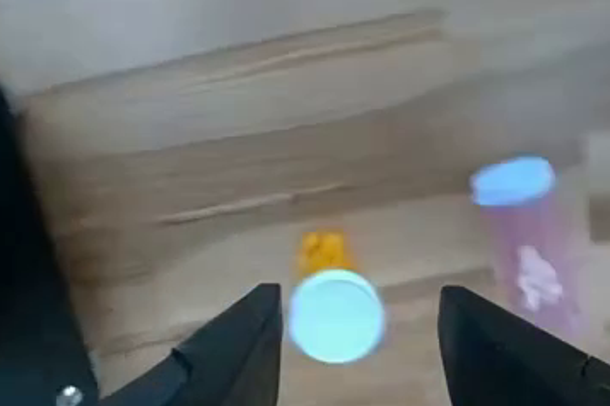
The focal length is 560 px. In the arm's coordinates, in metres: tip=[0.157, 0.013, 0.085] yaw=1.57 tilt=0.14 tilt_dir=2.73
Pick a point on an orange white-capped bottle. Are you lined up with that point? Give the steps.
Orange white-capped bottle: at (330, 301)
Spot straight below the gripper: (332, 209)
Error right in the picture ≈ -0.005 m
Error up in the picture ≈ -0.014 m
Picture right, in the arm's axes = (cos(yaw), sin(yaw)) = (cos(1.57), sin(1.57)) = (0.001, 1.000)
Picture up, in the arm's axes = (-sin(yaw), cos(yaw)) = (-1.000, 0.001)
Move = error right × picture right + error up × picture up = -0.005 × (0.001, 1.000) + (-0.014) × (-1.000, 0.001) = (0.014, -0.005) m
Goal = tip + move = (0.157, 0.013) + (0.014, -0.005) = (0.171, 0.008) m
Distance to move = √(0.014² + (-0.005)²) = 0.015 m
Lined up (within 0.02 m)? 0.015 < 0.02, so yes
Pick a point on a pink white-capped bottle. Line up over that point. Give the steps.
Pink white-capped bottle: at (527, 237)
Spot straight below the gripper: (332, 209)
Error right in the picture ≈ 0.076 m
Error up in the picture ≈ -0.013 m
Picture right, in the arm's axes = (cos(yaw), sin(yaw)) = (cos(1.57), sin(1.57)) = (0.001, 1.000)
Picture up, in the arm's axes = (-sin(yaw), cos(yaw)) = (-1.000, 0.001)
Move = error right × picture right + error up × picture up = 0.076 × (0.001, 1.000) + (-0.013) × (-1.000, 0.001) = (0.013, 0.076) m
Goal = tip + move = (0.157, 0.013) + (0.013, 0.076) = (0.170, 0.089) m
Distance to move = √(0.013² + 0.076²) = 0.077 m
Lined up before the move (within 0.02 m)? 0.077 ≥ 0.02, so no
